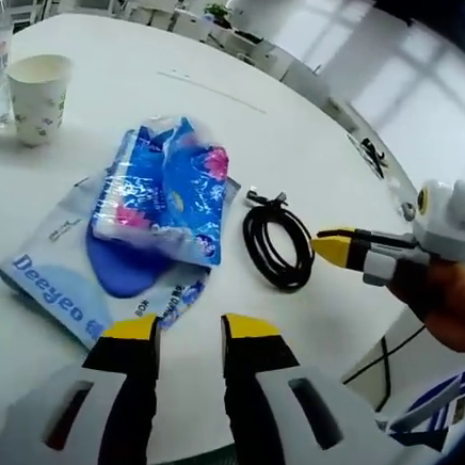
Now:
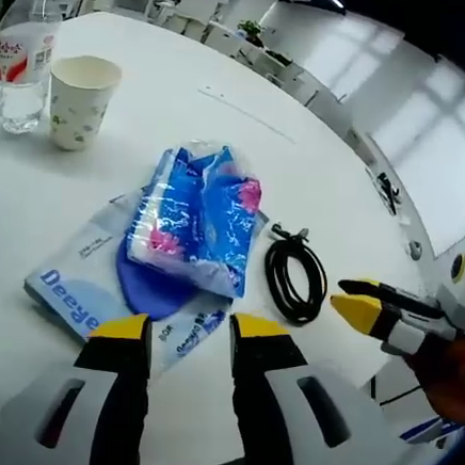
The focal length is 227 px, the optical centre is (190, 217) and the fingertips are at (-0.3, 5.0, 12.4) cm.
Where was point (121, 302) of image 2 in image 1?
[94, 282]
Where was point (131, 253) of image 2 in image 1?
[97, 230]
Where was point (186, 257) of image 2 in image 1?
[149, 227]
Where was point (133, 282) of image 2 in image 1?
[104, 259]
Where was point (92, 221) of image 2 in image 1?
[58, 206]
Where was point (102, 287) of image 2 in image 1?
[74, 268]
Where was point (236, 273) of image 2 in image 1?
[210, 242]
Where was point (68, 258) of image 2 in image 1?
[38, 243]
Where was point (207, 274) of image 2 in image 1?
[173, 241]
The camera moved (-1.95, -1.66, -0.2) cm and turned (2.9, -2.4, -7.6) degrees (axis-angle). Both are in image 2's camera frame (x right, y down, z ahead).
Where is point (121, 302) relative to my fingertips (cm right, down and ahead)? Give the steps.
Same point in image 1: (94, 282)
Lens distortion: too large to triangulate
Depth ≈ 14.9 cm
Right of the camera ≈ -5.0 cm
Down from the camera ≈ 6.1 cm
Offset = (right, down, depth) − fingertips = (-5.0, 6.1, 14.9) − (-0.3, 5.0, 12.4) = (-4.7, 1.1, 2.5) cm
Between the fingers? no
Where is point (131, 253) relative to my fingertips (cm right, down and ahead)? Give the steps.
Same point in image 1: (97, 230)
Lens distortion: too large to triangulate
Depth ≈ 15.7 cm
Right of the camera ≈ -4.2 cm
Down from the camera ≈ 2.6 cm
Offset = (right, down, depth) − fingertips = (-4.2, 2.6, 15.7) − (-0.3, 5.0, 12.4) = (-3.9, -2.4, 3.3) cm
Between the fingers? no
